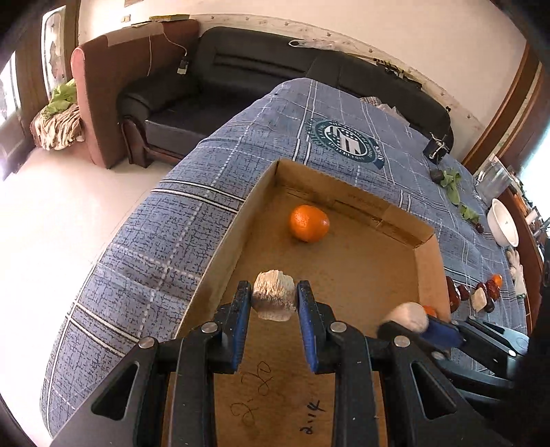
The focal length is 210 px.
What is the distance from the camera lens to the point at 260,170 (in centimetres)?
22.4

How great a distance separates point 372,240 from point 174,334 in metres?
0.205

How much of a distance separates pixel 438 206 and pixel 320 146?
24.6cm

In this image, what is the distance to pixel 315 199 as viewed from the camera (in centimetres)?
21.8

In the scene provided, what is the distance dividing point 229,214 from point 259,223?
0.091 ft

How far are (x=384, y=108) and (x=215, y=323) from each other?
1.007 meters

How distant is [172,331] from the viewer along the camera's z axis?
4.78 inches

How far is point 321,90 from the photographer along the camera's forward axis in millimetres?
454

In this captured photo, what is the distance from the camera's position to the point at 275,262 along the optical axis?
17.0cm

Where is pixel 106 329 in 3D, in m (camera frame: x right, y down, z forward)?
(-0.120, 0.070, 0.103)

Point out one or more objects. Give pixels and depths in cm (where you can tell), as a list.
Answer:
- white bowl (503,224)
- dark sofa (240,75): 104.0 cm
- open cardboard box (343,194): 20.6 cm

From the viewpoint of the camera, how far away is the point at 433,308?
0.507ft

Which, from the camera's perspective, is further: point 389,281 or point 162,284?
point 389,281

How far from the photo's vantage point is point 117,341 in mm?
102

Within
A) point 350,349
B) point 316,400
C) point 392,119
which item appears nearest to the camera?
point 350,349

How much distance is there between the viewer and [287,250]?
0.179 m

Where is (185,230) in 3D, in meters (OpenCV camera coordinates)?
(-0.073, -0.001, 0.165)

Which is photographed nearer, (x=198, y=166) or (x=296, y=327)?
(x=296, y=327)
